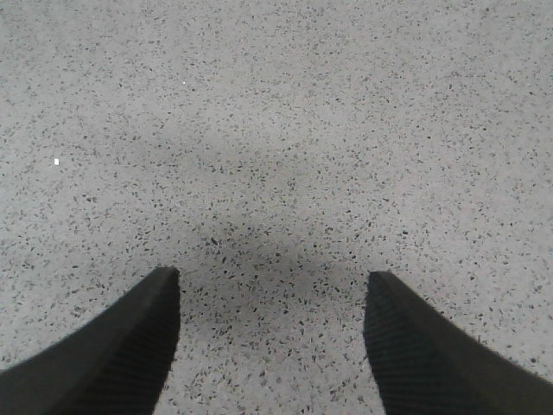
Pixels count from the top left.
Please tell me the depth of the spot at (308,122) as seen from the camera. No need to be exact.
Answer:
301 millimeters.
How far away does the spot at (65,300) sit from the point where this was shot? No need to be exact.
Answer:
245 millimeters.
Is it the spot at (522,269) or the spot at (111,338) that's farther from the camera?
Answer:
The spot at (522,269).
